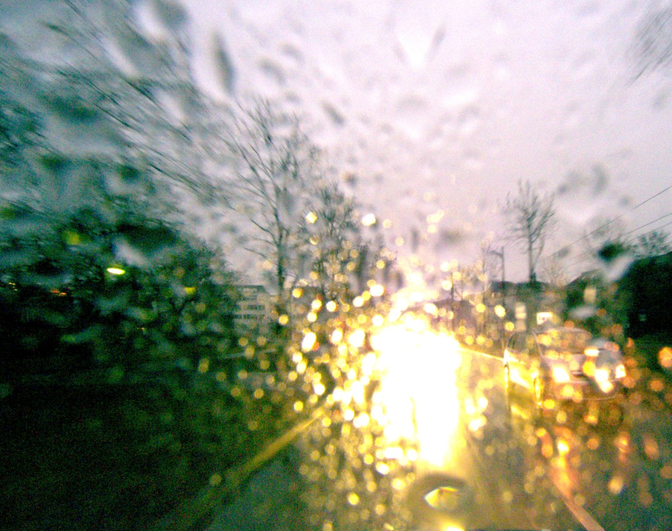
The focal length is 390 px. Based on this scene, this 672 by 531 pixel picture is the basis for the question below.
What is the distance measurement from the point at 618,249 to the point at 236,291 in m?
39.5

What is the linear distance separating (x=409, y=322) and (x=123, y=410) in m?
11.4

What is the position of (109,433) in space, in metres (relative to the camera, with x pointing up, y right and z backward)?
(-2.64, -3.46, -6.51)

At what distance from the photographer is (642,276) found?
42.2 metres

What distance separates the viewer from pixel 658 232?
40005 millimetres

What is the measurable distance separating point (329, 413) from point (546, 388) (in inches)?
184

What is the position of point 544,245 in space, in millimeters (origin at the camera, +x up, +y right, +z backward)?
(1130, 10529, -18425)

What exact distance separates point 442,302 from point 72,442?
183 ft

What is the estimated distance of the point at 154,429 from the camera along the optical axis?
659cm

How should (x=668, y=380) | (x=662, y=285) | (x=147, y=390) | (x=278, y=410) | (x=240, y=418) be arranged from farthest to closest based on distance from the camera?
(x=662, y=285), (x=147, y=390), (x=668, y=380), (x=278, y=410), (x=240, y=418)

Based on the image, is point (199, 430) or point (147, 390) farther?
point (147, 390)

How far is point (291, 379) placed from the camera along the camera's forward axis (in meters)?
14.2

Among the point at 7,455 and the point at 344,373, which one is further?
the point at 344,373

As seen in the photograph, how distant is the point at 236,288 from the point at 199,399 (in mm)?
42141

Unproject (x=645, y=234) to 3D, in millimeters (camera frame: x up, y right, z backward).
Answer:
(4228, 36355, -40896)

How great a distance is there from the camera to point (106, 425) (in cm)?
714

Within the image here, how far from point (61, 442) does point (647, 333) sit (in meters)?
49.7

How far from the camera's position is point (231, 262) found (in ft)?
143

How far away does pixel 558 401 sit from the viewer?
692 cm

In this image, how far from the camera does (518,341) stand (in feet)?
28.5

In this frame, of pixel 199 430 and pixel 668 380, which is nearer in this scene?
pixel 199 430

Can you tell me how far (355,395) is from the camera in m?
10.7

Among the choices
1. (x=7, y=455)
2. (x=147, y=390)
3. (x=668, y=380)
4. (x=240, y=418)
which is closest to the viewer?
(x=7, y=455)
